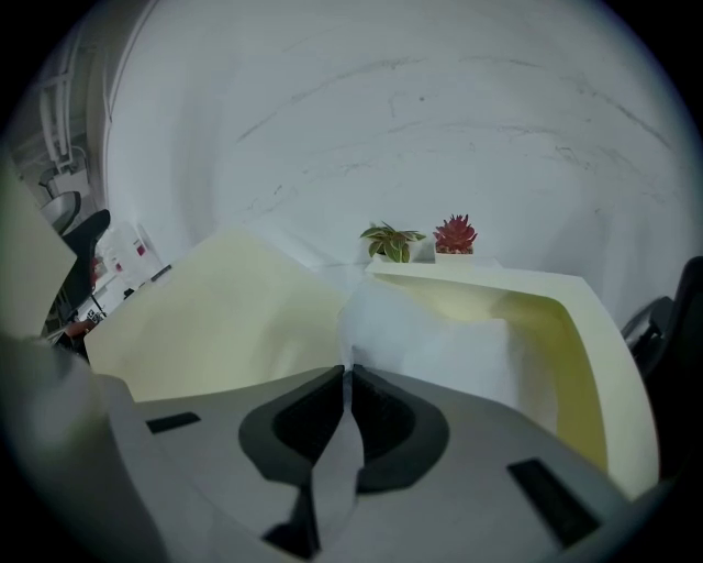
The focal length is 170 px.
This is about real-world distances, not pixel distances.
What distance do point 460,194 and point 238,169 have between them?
1.372ft

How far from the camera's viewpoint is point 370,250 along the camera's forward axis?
230 millimetres

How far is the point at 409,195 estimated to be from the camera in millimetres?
228

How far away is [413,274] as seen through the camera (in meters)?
0.152

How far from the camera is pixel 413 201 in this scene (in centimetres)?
23.1

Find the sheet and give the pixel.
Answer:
(439,342)

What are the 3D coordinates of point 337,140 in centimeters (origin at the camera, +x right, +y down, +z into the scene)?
(-2.1, -21.6, 20.6)

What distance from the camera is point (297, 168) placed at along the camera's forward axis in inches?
9.73

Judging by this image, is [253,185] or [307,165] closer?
[307,165]

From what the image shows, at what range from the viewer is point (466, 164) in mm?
176

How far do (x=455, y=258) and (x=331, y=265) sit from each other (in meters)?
0.237

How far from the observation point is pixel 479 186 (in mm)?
186

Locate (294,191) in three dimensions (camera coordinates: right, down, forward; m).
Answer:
(-0.104, -0.166, 0.274)

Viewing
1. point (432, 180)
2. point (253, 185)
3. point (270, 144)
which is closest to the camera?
point (432, 180)

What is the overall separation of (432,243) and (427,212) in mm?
53

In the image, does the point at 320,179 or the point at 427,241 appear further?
the point at 320,179

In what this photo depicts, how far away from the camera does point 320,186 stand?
0.843 feet

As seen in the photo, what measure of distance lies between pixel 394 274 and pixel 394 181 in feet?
0.513
